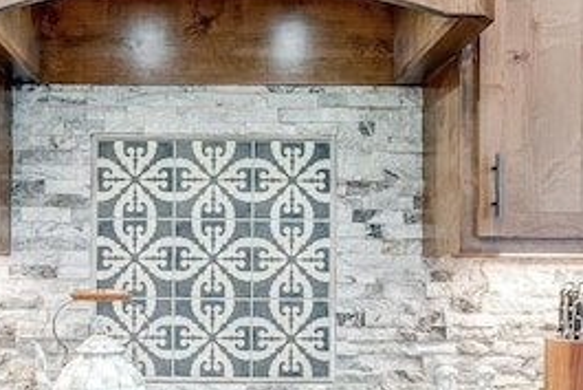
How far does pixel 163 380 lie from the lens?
2.20 m

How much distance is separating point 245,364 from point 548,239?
0.82 m

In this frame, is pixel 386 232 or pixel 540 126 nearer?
pixel 540 126

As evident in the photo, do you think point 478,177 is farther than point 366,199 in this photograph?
No

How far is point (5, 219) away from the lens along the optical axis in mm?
2124

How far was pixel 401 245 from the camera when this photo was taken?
227 cm

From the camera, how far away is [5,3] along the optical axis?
164 cm

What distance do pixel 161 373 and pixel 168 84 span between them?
743 mm

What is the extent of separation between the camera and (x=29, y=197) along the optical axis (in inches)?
86.9

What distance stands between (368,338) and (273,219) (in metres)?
0.39

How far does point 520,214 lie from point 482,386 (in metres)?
0.47

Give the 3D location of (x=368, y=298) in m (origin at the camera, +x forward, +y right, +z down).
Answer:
(2.25, 0.20, 0.27)

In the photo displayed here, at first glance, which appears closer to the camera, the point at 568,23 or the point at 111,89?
the point at 568,23

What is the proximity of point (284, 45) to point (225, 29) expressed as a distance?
16cm

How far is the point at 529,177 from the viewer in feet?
6.15

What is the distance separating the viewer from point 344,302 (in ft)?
7.37

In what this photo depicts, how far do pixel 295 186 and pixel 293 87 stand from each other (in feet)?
0.83

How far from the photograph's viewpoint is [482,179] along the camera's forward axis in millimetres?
1874

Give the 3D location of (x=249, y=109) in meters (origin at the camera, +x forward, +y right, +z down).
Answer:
(2.26, -0.11, -0.22)

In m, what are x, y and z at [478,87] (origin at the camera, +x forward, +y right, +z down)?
(1.89, 0.39, -0.22)

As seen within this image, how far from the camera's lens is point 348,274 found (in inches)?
88.7
